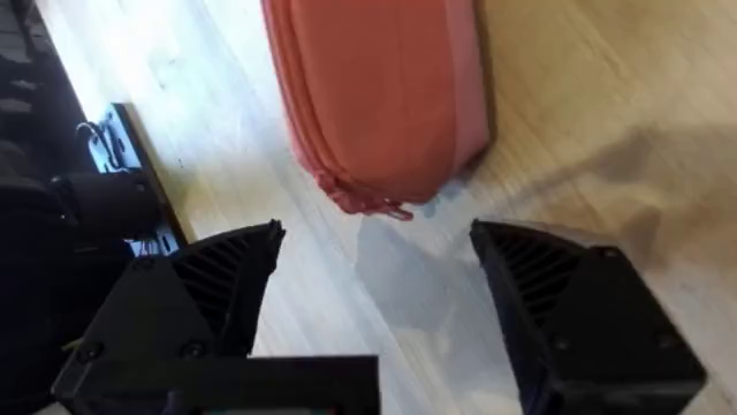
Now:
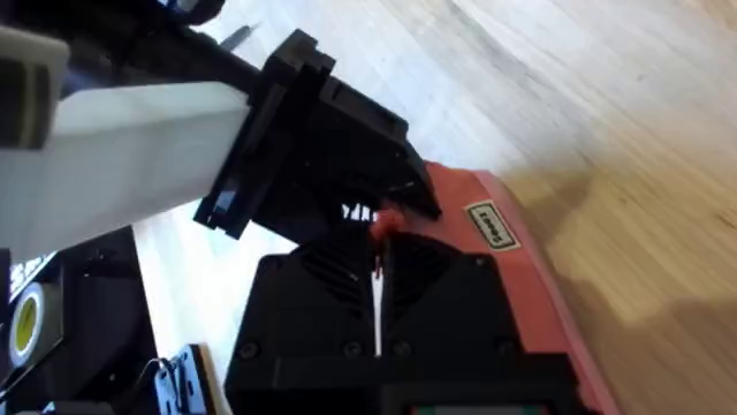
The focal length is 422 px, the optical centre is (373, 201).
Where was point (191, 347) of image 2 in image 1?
[115, 107]
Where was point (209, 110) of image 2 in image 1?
out of view
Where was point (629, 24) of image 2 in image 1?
out of view
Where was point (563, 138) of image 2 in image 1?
out of view
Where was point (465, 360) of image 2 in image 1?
on the gripper
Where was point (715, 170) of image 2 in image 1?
out of view
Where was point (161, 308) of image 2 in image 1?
[83, 78]
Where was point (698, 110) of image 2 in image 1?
out of view
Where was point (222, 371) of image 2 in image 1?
[150, 125]
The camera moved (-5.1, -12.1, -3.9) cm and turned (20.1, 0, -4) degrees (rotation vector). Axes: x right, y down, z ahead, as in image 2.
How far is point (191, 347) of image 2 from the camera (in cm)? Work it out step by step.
Same point in image 1: (115, 107)
Lens distortion: small
Without the rotation = (115, 107) rotated by (-20.1, 0, 4) degrees = (123, 239)
Disparity in y = 239 - 347 = -108 px
Pixels from centre = 239 - 201 = 38 px
Depth = (focal length · move down - pixels from centre · move ahead) / disparity = (422 · (-12.1) - 38 · (-3.9)) / (-108) = (-5106.2 - (-148.2)) / (-108) = -4958 / (-108) = 45.9 cm
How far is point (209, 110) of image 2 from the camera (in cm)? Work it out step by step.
Same point in image 1: out of view, so can't triangulate
Depth by eye ≈ 16.9 cm
